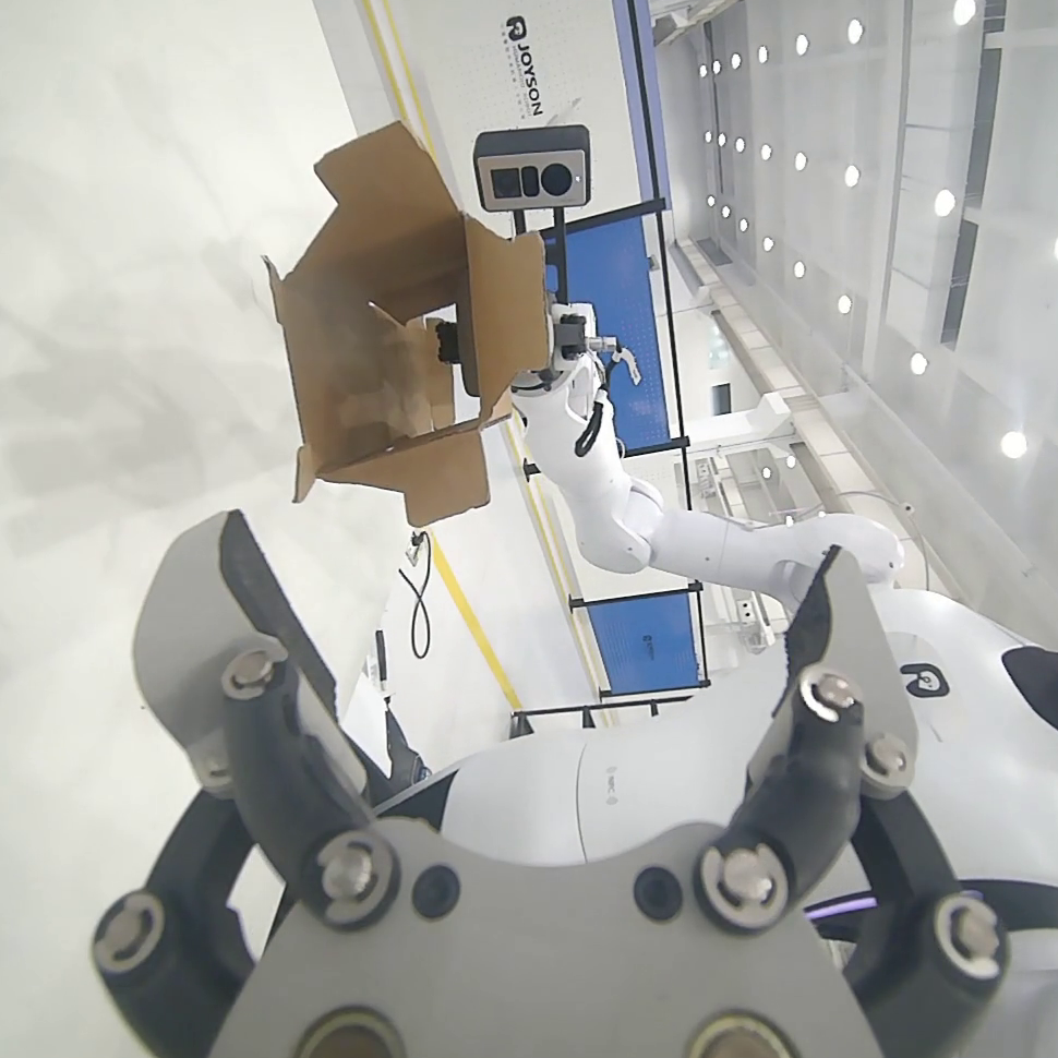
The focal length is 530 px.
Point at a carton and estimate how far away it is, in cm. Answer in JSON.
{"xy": [380, 346], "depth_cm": 28.9}
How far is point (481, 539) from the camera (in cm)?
278.0
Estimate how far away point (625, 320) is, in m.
3.06
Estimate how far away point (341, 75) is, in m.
1.90
